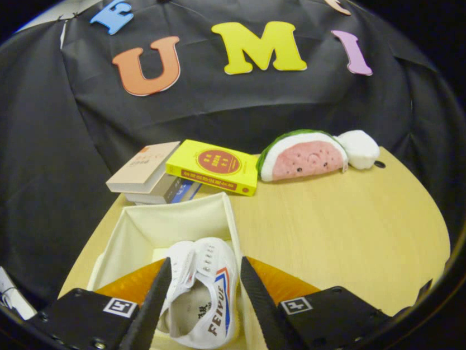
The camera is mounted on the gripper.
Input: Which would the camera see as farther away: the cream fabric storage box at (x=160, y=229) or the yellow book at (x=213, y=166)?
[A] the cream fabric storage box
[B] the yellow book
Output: [B]
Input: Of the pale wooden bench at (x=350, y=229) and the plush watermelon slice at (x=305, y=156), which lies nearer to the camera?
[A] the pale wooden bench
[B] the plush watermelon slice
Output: [A]
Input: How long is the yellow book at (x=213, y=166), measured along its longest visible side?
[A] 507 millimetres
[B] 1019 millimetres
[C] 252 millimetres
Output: [C]
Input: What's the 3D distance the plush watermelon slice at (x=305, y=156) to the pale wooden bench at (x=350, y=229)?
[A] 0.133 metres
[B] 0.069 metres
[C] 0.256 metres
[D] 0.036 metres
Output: [C]
